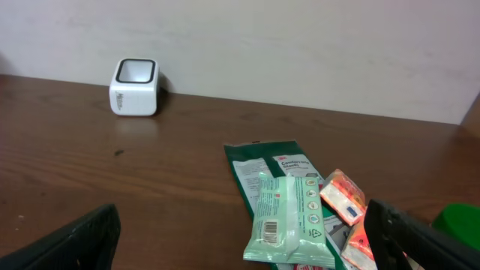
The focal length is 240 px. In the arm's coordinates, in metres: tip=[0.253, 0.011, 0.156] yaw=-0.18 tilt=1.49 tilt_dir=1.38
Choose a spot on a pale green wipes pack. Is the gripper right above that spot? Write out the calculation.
Pale green wipes pack: at (289, 217)
Going straight down, the gripper lands: below the picture
Error right in the picture ≈ 0.065 m
Error up in the picture ≈ 0.120 m
Picture right, in the arm's axes = (cos(yaw), sin(yaw)) = (cos(-0.18), sin(-0.18)) = (0.984, -0.179)
Picture up, in the arm's axes = (-sin(yaw), cos(yaw)) = (0.179, 0.984)
Move = error right * picture right + error up * picture up = 0.065 * (0.984, -0.179) + 0.120 * (0.179, 0.984) = (0.085, 0.106) m
Target = tip + move = (0.253, 0.011) + (0.085, 0.106) = (0.338, 0.117) m
Length of the move = sqrt(0.085^2 + 0.106^2) = 0.136 m
Lined up (within 0.02 m)? 0.136 >= 0.02, so no
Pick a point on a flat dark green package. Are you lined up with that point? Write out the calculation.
Flat dark green package: at (251, 169)
Going straight down, the gripper lands: below the picture
Error right in the picture ≈ 0.031 m
Error up in the picture ≈ 0.232 m
Picture right, in the arm's axes = (cos(yaw), sin(yaw)) = (cos(-0.18), sin(-0.18)) = (0.984, -0.179)
Picture up, in the arm's axes = (-sin(yaw), cos(yaw)) = (0.179, 0.984)
Move = error right * picture right + error up * picture up = 0.031 * (0.984, -0.179) + 0.232 * (0.179, 0.984) = (0.072, 0.223) m
Target = tip + move = (0.253, 0.011) + (0.072, 0.223) = (0.325, 0.234) m
Length of the move = sqrt(0.072^2 + 0.223^2) = 0.234 m
Lined up (within 0.02 m)? 0.234 >= 0.02, so no
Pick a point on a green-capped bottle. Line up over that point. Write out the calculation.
Green-capped bottle: at (458, 220)
Going straight down, the gripper lands: below the picture
Error right in the picture ≈ 0.208 m
Error up in the picture ≈ 0.090 m
Picture right, in the arm's axes = (cos(yaw), sin(yaw)) = (cos(-0.18), sin(-0.18)) = (0.984, -0.179)
Picture up, in the arm's axes = (-sin(yaw), cos(yaw)) = (0.179, 0.984)
Move = error right * picture right + error up * picture up = 0.208 * (0.984, -0.179) + 0.090 * (0.179, 0.984) = (0.221, 0.051) m
Target = tip + move = (0.253, 0.011) + (0.221, 0.051) = (0.474, 0.062) m
Length of the move = sqrt(0.221^2 + 0.051^2) = 0.227 m
Lined up before the move (within 0.02 m)? 0.227 >= 0.02, so no
